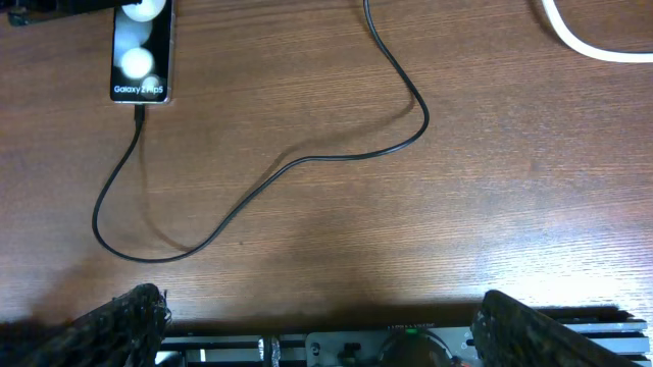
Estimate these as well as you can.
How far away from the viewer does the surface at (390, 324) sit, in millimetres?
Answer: It's about 332 mm away.
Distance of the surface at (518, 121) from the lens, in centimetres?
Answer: Somewhere near 31.9 cm.
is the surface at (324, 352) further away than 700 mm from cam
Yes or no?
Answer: No.
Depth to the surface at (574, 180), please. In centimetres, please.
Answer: I'd say 31.2 cm.
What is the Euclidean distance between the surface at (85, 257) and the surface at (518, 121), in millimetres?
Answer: Roughly 489 mm in a straight line.
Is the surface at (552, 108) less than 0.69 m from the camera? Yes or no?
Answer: Yes.
